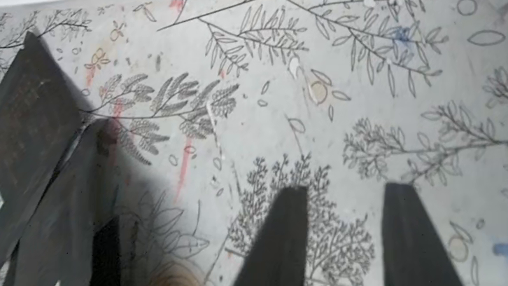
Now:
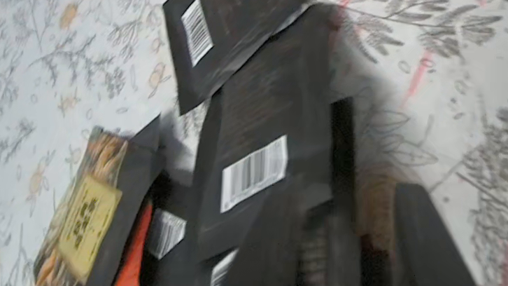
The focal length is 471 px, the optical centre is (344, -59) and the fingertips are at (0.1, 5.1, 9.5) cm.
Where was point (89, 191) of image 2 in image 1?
out of view
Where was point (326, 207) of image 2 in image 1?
out of view
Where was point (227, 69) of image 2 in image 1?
[20, 221]
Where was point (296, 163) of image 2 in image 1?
out of view
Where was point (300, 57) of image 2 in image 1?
[74, 189]
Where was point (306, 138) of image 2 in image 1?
[75, 277]
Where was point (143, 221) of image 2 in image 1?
out of view
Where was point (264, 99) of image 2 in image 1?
[45, 246]
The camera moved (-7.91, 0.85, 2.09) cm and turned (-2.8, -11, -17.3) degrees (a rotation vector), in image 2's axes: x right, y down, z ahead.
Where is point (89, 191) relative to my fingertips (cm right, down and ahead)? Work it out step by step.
Same point in image 1: out of view, so can't triangulate
Depth by eye ≈ 25.4 cm
Right of the camera ≈ -13.7 cm
Down from the camera ≈ 12.5 cm
From the fingertips = (right, down, depth) − fingertips = (-13.7, 12.5, 25.4) − (0.1, 5.1, 9.5) = (-13.8, 7.4, 15.9) cm
Between the fingers? no
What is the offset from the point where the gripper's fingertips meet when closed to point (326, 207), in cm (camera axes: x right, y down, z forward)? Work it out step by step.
Same point in image 1: out of view, so can't triangulate
Depth by eye ≈ 15.7 cm
Right of the camera ≈ -0.6 cm
Down from the camera ≈ 8.2 cm
From the fingertips = (right, down, depth) − fingertips = (-0.6, 8.2, 15.7) − (0.1, 5.1, 9.5) = (-0.7, 3.1, 6.2) cm
Between the fingers? no
